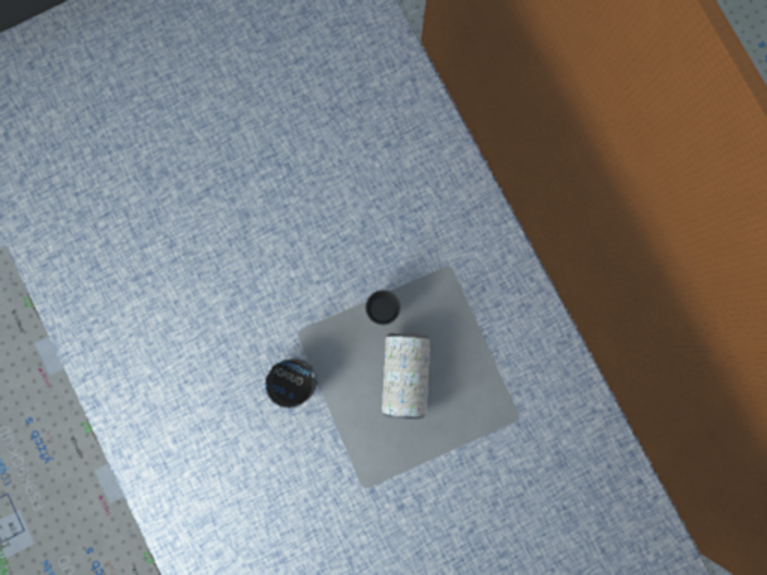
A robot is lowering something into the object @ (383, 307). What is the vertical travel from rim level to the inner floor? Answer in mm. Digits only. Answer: 53
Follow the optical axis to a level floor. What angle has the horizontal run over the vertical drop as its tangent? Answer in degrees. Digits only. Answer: 5
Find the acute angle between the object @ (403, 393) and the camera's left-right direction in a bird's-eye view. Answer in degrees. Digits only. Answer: 87
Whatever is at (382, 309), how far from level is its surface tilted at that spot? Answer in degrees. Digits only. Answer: 0
